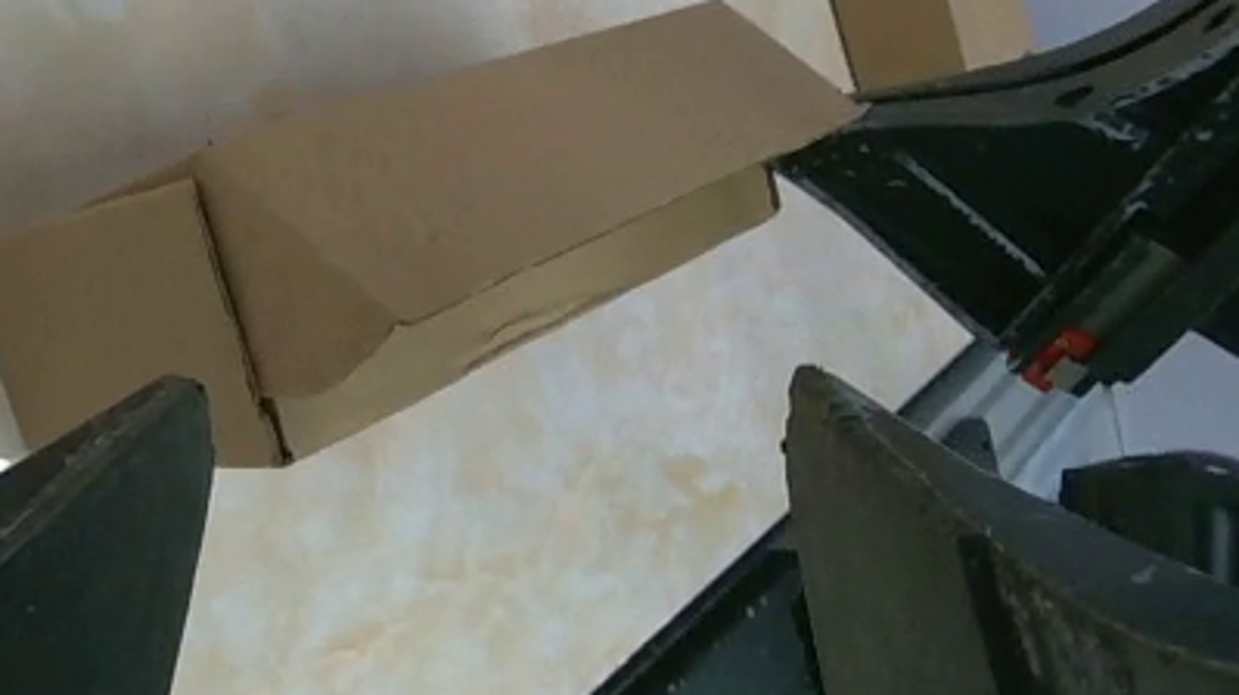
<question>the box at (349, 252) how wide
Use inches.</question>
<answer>2.3 in</answer>
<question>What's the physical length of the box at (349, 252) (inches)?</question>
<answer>8.1 in</answer>
